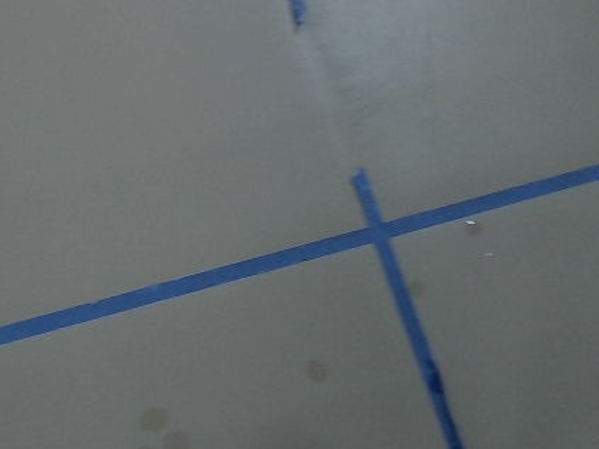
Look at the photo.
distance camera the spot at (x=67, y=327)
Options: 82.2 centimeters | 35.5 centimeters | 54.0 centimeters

35.5 centimeters

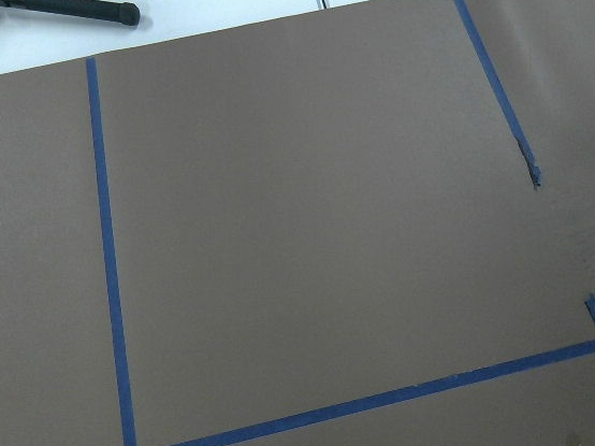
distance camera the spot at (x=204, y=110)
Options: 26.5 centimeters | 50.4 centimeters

50.4 centimeters

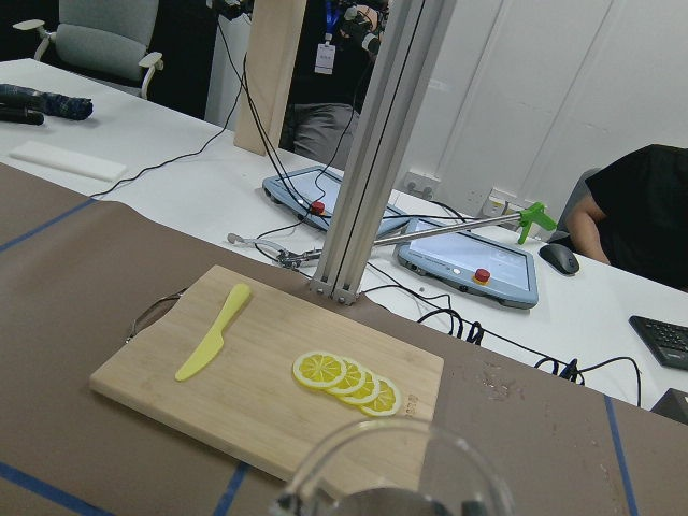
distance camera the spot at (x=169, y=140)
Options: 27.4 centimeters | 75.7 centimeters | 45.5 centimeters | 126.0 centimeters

126.0 centimeters

